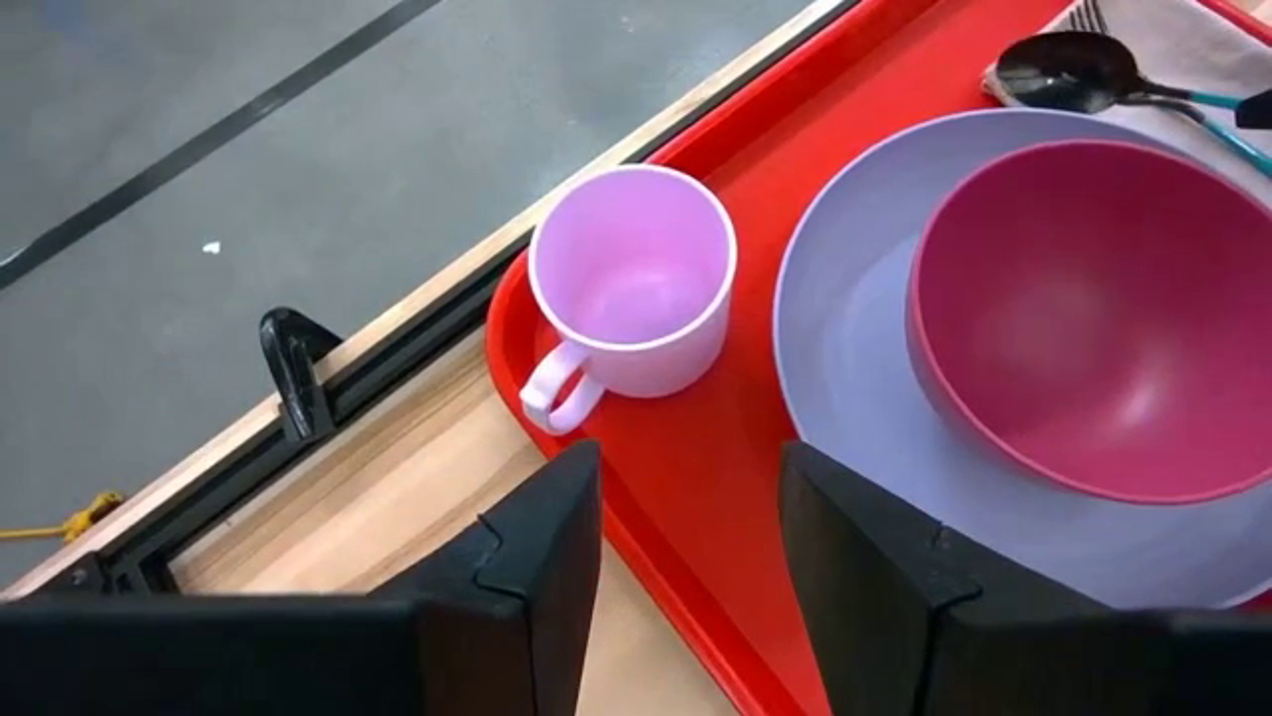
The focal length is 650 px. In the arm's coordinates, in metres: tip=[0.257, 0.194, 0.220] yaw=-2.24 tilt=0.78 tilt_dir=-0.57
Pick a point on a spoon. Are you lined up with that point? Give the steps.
Spoon: at (1066, 70)
Where the gripper would land if lowered vertically: (709, 589)
Offset right in the picture ~ 0.213 m
Offset up in the picture ~ 0.273 m
Picture right, in the arm's axes = (cos(yaw), sin(yaw)) = (cos(-2.24), sin(-2.24)) = (-0.620, -0.784)
Picture up, in the arm's axes = (-sin(yaw), cos(yaw)) = (0.784, -0.620)
Move = offset right * picture right + offset up * picture up = 0.213 * (-0.620, -0.784) + 0.273 * (0.784, -0.620) = (0.082, -0.336) m
New position = tip + move = (0.257, 0.194) + (0.082, -0.336) = (0.339, -0.142) m
Length of the move = sqrt(0.082**2 + (-0.336)**2) = 0.346 m
Lined up (within 0.02 m)? 0.346 >= 0.02, so no
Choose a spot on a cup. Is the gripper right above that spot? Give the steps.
Cup: at (633, 245)
Where the gripper would land if lowered vertically: (709, 589)
Offset right in the picture ~ -0.032 m
Offset up in the picture ~ 0.161 m
Picture right, in the arm's axes = (cos(yaw), sin(yaw)) = (cos(-2.24), sin(-2.24)) = (-0.620, -0.784)
Picture up, in the arm's axes = (-sin(yaw), cos(yaw)) = (0.784, -0.620)
Move = offset right * picture right + offset up * picture up = -0.032 * (-0.620, -0.784) + 0.161 * (0.784, -0.620) = (0.146, -0.075) m
New position = tip + move = (0.257, 0.194) + (0.146, -0.075) = (0.403, 0.119) m
Length of the move = sqrt(0.146**2 + (-0.075)**2) = 0.164 m
Lined up (within 0.02 m)? 0.164 >= 0.02, so no
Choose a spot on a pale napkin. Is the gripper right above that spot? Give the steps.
Pale napkin: at (1195, 50)
Where the gripper would land if lowered vertically: (709, 589)
Offset right in the picture ~ 0.283 m
Offset up in the picture ~ 0.280 m
Picture right, in the arm's axes = (cos(yaw), sin(yaw)) = (cos(-2.24), sin(-2.24)) = (-0.620, -0.784)
Picture up, in the arm's axes = (-sin(yaw), cos(yaw)) = (0.784, -0.620)
Move = offset right * picture right + offset up * picture up = 0.283 * (-0.620, -0.784) + 0.280 * (0.784, -0.620) = (0.044, -0.395) m
New position = tip + move = (0.257, 0.194) + (0.044, -0.395) = (0.301, -0.201) m
Length of the move = sqrt(0.044**2 + (-0.395)**2) = 0.397 m
Lined up (within 0.02 m)? 0.397 >= 0.02, so no
